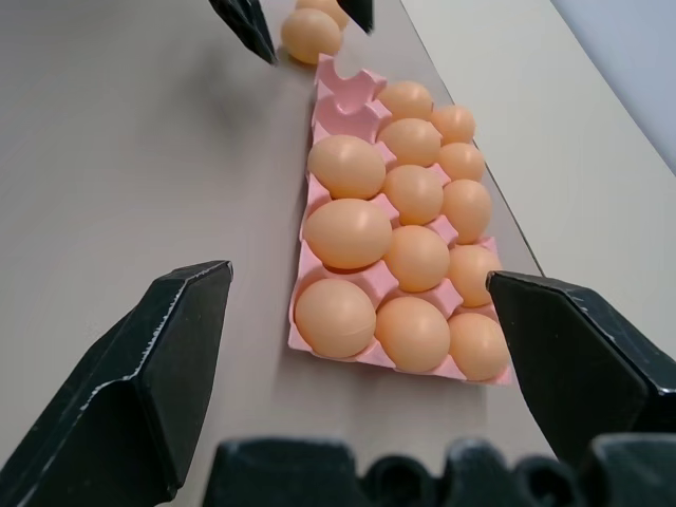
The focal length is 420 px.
point <278, 255> depth value = 24.5 cm
point <252, 105>/point <371, 338> farther from lens = point <252, 105>
point <578, 23> z distance from camera = 63.7 cm
